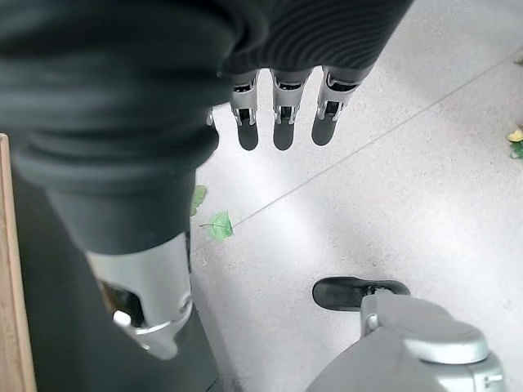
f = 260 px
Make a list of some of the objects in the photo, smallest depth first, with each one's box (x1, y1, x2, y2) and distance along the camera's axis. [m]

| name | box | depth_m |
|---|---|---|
| green leaf | [201, 211, 234, 242] | 0.670 |
| green leaf | [190, 185, 207, 216] | 0.702 |

